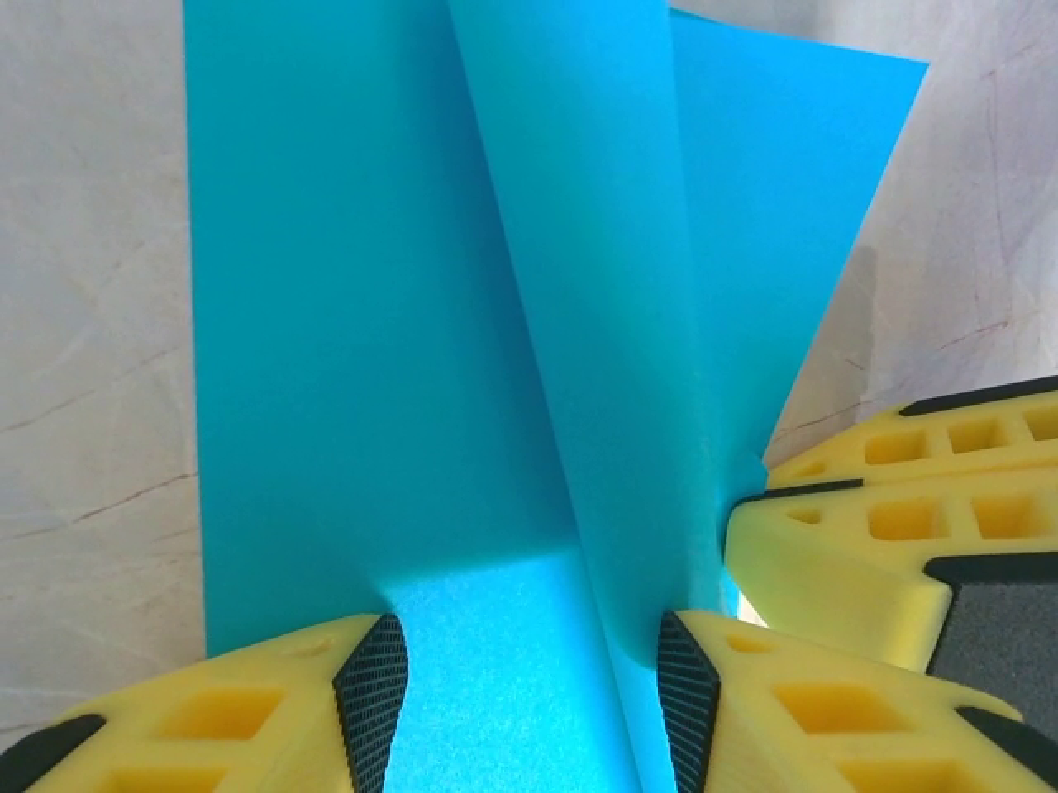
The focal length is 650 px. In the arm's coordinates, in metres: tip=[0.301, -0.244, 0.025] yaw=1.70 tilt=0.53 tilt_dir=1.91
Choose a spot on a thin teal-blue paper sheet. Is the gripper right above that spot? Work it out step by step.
Thin teal-blue paper sheet: at (490, 223)
Where the gripper would land: (503, 618)
Offset right in the picture ≈ -0.001 m
Offset up in the picture ≈ 0.058 m
Picture right, in the arm's axes = (cos(yaw), sin(yaw)) = (cos(1.70), sin(1.70)) = (-0.129, 0.992)
Picture up, in the arm's axes = (-sin(yaw), cos(yaw)) = (-0.992, -0.129)
Move = offset right * picture right + offset up * picture up = -0.001 * (-0.129, 0.992) + 0.058 * (-0.992, -0.129) = (-0.057, -0.008) m
Target = tip + move = (0.301, -0.244) + (-0.057, -0.008) = (0.244, -0.252) m
Length of the move = sqrt((-0.057)^2 + (-0.008)^2) = 0.058 m
Lined up (within 0.02 m)? 0.058 >= 0.02, so no
